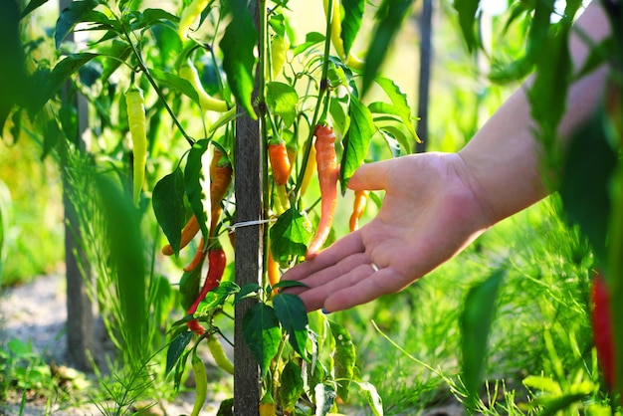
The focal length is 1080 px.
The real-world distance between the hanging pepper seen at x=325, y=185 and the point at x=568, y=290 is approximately 32.0 centimetres.
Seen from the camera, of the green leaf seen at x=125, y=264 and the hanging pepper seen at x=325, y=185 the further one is the hanging pepper.
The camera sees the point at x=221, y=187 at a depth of 88.0 centimetres.
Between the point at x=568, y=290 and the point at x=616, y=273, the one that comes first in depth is the point at x=616, y=273.
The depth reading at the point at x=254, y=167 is 87.2 centimetres.
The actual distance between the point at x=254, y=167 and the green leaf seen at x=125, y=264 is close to 33.2 centimetres.
